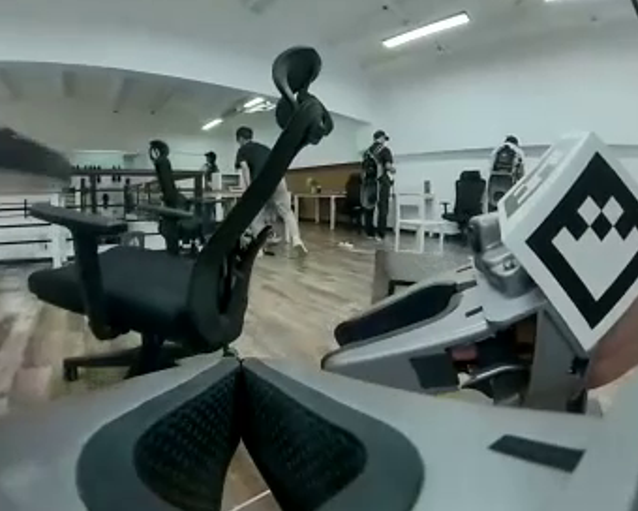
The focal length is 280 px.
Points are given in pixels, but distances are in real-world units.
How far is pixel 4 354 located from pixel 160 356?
801 mm

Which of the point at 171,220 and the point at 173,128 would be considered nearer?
the point at 171,220

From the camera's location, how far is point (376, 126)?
17.451 feet

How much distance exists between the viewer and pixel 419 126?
478.7 centimetres

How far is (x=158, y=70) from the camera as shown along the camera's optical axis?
2420 mm

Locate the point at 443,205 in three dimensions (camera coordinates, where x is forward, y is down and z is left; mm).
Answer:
(4679, -768, -2057)

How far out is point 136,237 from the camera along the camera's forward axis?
2.496 meters

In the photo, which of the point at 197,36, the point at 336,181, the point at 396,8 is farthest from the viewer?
the point at 336,181

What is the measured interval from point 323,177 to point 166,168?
406.4 centimetres

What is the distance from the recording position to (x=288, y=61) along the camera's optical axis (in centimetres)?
57.7

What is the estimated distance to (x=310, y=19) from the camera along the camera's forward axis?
3482mm

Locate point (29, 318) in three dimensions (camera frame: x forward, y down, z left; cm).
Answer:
(101.6, 40.6, 151.4)

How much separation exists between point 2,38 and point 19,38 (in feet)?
0.598

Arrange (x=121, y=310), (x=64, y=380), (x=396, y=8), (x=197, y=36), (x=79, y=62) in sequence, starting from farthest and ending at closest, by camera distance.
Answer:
(x=396, y=8) > (x=197, y=36) > (x=79, y=62) > (x=64, y=380) > (x=121, y=310)

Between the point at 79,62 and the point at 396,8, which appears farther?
the point at 396,8

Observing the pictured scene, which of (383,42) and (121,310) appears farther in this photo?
(383,42)

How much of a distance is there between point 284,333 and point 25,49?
11.472ft

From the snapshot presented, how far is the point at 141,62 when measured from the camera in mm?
2261

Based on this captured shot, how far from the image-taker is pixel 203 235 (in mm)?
2166

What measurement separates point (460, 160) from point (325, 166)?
2491 mm

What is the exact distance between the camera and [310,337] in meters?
1.399

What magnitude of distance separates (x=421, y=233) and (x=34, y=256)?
4031 millimetres

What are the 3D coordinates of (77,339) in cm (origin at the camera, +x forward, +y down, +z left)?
(99.3, 43.3, 107.7)
